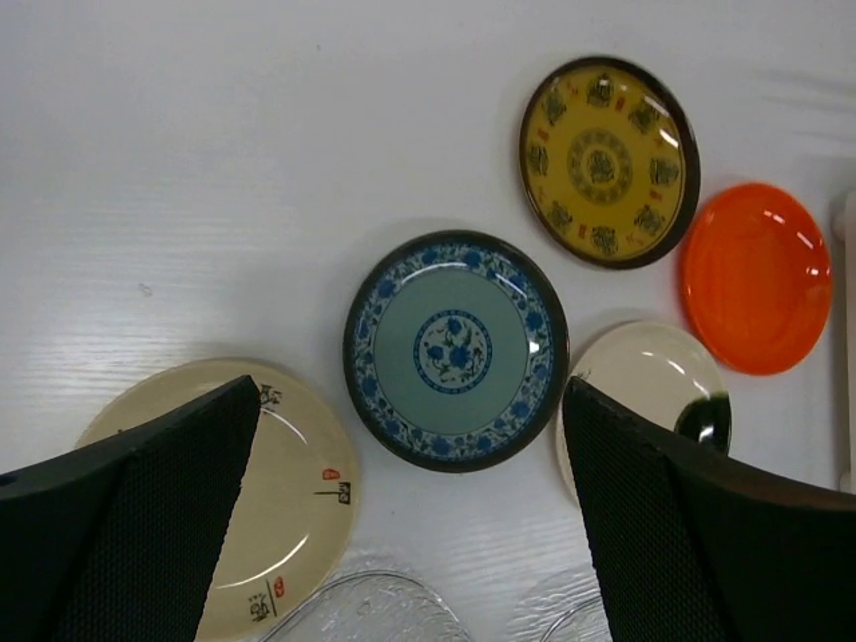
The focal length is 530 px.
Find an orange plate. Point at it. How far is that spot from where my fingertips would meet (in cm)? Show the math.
Where the fingertips would meet: pixel (406, 384), depth ≈ 14.9 cm
Orange plate: pixel (756, 274), depth ≈ 42.0 cm
Ahead = object depth − fingertip depth = 42.0 − 14.9 = 27.1 cm
Right of the fingertips ≈ 27.1 cm
Down from the fingertips ≈ -5.8 cm
Distance = √(ahead² + right² + down²) = √(27.1² + 27.1² + (-5.8)²) = 38.8 cm
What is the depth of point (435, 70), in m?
0.344
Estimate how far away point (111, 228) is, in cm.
28.3
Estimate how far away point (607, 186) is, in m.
0.381
